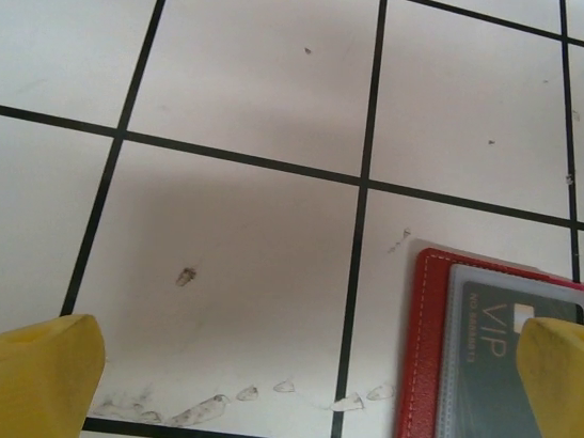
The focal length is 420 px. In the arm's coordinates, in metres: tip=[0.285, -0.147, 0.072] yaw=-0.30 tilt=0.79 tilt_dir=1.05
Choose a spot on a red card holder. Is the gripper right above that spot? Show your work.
Red card holder: pixel (421, 374)
Where the gripper would land: (271, 329)
Error right in the image ≈ 0.056 m
Error up in the image ≈ -0.016 m
Image right, in the arm's axes = (cos(yaw), sin(yaw)) = (cos(-0.30), sin(-0.30)) = (0.955, -0.296)
Image up, in the arm's axes = (-sin(yaw), cos(yaw)) = (0.296, 0.955)
Move = error right × image right + error up × image up = 0.056 × (0.955, -0.296) + (-0.016) × (0.296, 0.955) = (0.049, -0.032) m
Goal = tip + move = (0.285, -0.147) + (0.049, -0.032) = (0.334, -0.179) m
Distance to move = √(0.049² + (-0.032)²) = 0.059 m
Lined up (within 0.02 m)? 0.059 ≥ 0.02, so no
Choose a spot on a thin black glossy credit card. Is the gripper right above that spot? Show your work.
Thin black glossy credit card: pixel (492, 405)
Where the gripper would land: (271, 329)
Error right in the image ≈ 0.085 m
Error up in the image ≈ -0.028 m
Image right, in the arm's axes = (cos(yaw), sin(yaw)) = (cos(-0.30), sin(-0.30)) = (0.955, -0.296)
Image up, in the arm's axes = (-sin(yaw), cos(yaw)) = (0.296, 0.955)
Move = error right × image right + error up × image up = 0.085 × (0.955, -0.296) + (-0.028) × (0.296, 0.955) = (0.073, -0.052) m
Goal = tip + move = (0.285, -0.147) + (0.073, -0.052) = (0.358, -0.199) m
Distance to move = √(0.073² + (-0.052)²) = 0.090 m
Lined up (within 0.02 m)? 0.090 ≥ 0.02, so no
